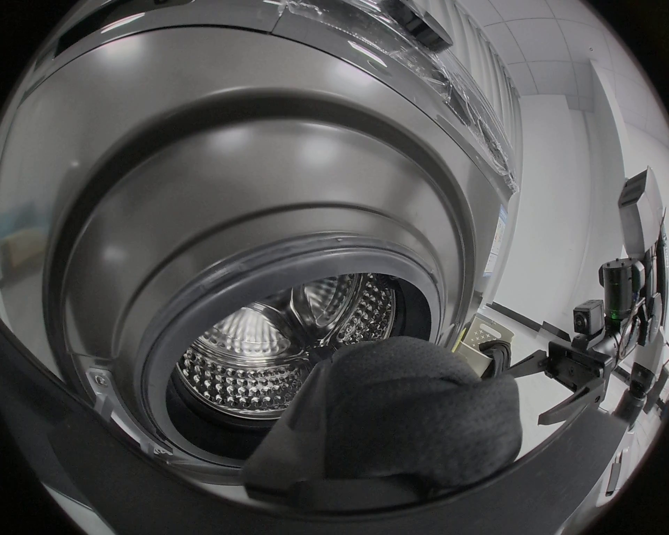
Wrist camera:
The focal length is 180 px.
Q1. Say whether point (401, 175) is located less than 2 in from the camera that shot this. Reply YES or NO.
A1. NO

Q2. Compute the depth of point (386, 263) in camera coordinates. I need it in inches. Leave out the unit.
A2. 4.8

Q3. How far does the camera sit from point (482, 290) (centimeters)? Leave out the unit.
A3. 25.5

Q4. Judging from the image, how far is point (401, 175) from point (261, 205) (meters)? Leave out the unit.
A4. 0.089

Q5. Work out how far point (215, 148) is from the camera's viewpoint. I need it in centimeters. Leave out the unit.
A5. 5.9

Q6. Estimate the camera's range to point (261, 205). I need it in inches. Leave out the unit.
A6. 3.1

